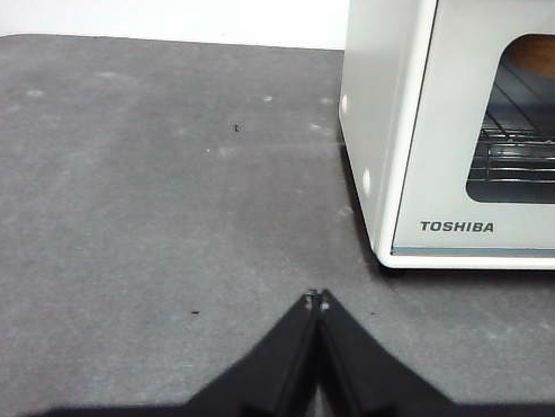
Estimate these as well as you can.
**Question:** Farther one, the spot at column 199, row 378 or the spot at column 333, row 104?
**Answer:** the spot at column 333, row 104

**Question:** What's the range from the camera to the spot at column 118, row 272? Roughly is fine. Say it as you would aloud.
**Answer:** twelve inches

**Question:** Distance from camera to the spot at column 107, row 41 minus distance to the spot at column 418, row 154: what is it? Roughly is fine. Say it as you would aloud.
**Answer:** eighteen inches

